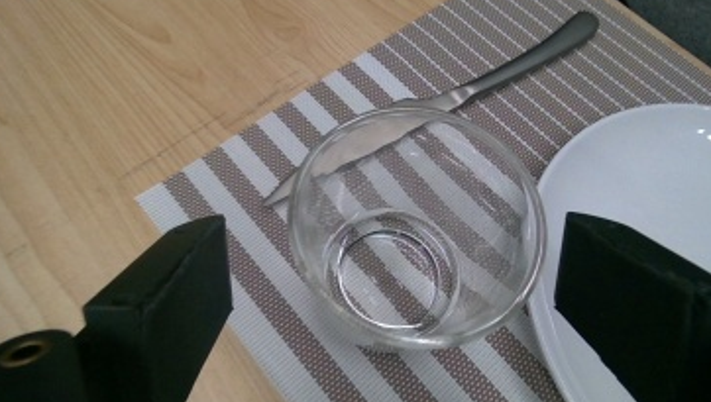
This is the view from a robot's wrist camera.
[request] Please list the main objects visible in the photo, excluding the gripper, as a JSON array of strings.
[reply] ["drinking glass", "knife", "plate", "striped placemat", "table"]
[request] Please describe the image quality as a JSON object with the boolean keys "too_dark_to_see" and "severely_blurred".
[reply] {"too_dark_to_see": false, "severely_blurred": false}
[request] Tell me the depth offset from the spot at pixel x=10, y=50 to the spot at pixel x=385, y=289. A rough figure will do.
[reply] -45 mm.
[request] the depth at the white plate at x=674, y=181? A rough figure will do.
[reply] 219 mm.
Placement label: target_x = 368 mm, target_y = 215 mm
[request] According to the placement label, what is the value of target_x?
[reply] The value of target_x is 368 mm.
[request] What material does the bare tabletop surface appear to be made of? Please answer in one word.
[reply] Wood
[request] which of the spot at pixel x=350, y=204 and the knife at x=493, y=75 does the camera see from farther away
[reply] The knife at x=493, y=75.
